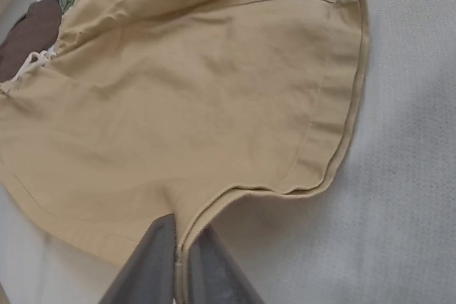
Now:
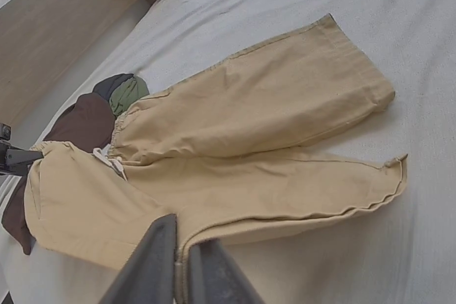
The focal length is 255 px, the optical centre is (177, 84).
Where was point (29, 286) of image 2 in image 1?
out of view
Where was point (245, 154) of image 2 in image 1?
[181, 7]
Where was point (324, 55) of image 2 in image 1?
out of view
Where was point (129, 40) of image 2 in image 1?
out of view
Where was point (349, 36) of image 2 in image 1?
out of view
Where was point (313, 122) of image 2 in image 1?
out of view
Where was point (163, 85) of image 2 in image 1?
out of view
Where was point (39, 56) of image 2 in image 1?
out of view
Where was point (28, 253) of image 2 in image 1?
out of view
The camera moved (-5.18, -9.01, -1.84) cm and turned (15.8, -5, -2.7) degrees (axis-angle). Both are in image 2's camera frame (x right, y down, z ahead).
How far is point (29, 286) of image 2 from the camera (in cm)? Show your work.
Match in image 1: out of view, so can't triangulate
Depth ~ 34.7 cm
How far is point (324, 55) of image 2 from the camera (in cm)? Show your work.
Match in image 1: out of view, so can't triangulate
Depth ~ 33.2 cm
